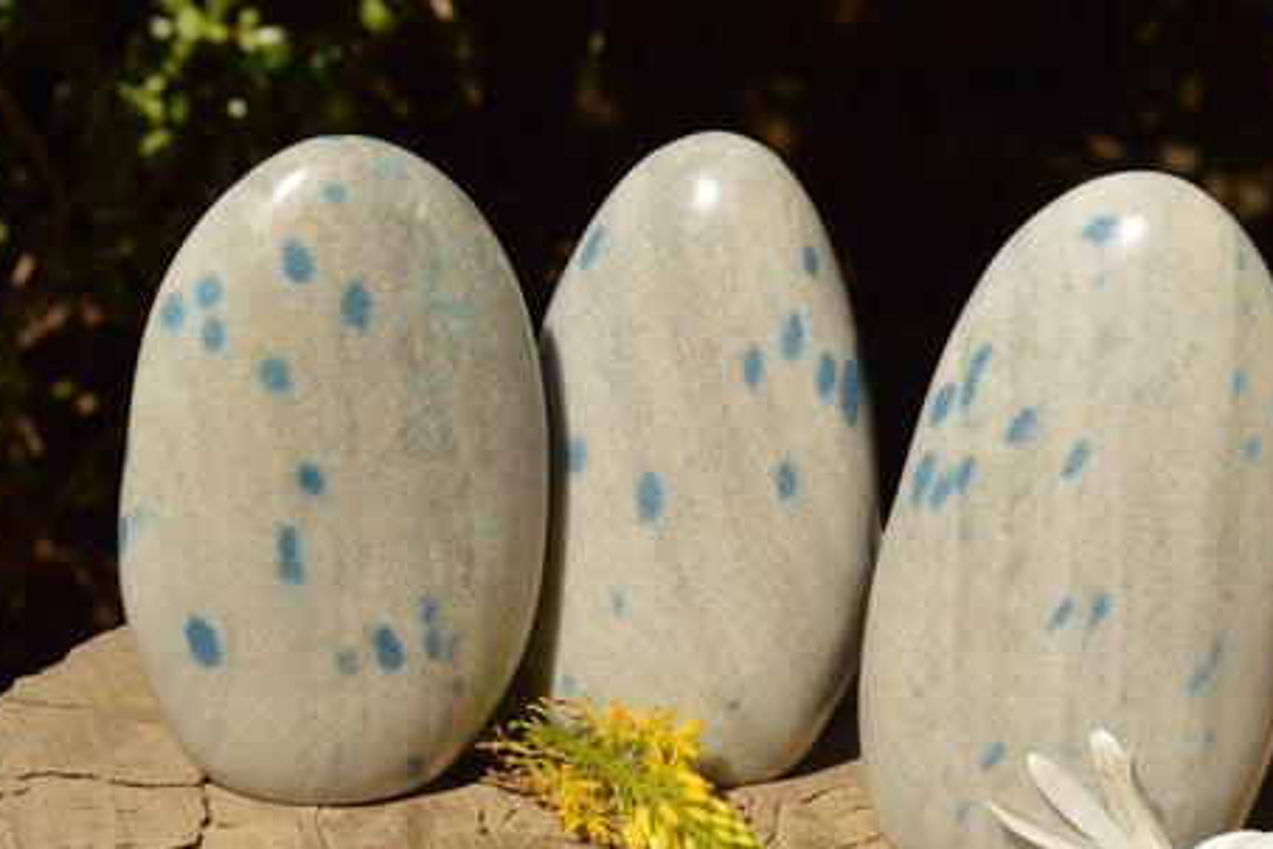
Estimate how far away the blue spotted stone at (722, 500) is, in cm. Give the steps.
Edge pixels: (755, 139), (717, 783)
Physical size: about 12.3 cm
Size in pixels = sqrt((755 - 717)^2 + (783 - 139)^2) = 645 px
Focal length: about 3790 px
Distance from the camera = focal length * physical size / size in pixels = 3790 * 12.3 / 645 = 72.3 cm
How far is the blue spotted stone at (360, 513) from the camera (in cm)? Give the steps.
Edge pixels: (331, 136), (331, 807)
Physical size: about 12.4 cm
Size in pixels = 807 - 136 = 671 px
Distance from the camera = focal length * physical size / size in pixels = 3790 * 12.4 / 671 = 70.0 cm
